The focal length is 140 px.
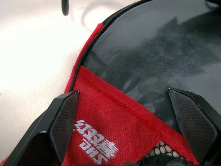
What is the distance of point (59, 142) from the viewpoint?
0.220 feet

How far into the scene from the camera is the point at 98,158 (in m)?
0.085

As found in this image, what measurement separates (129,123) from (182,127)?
3.3cm

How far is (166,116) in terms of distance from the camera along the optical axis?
0.320ft

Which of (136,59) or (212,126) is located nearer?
(212,126)

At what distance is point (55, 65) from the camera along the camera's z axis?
12.8 centimetres

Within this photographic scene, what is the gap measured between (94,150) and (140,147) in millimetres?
30

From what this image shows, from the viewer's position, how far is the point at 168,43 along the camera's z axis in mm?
119

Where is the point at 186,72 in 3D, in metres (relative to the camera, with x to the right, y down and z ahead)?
(0.063, -0.008, 0.108)

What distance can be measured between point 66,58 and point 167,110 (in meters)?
0.099

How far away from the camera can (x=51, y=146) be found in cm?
6.2

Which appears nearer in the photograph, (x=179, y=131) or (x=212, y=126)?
(x=212, y=126)

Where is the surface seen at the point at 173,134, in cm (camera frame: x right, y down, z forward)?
(4.2, 3.4, 8.8)

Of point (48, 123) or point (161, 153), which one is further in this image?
point (161, 153)

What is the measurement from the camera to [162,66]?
11.2 centimetres

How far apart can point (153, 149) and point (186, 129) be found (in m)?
0.024

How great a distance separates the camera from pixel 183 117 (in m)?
0.079
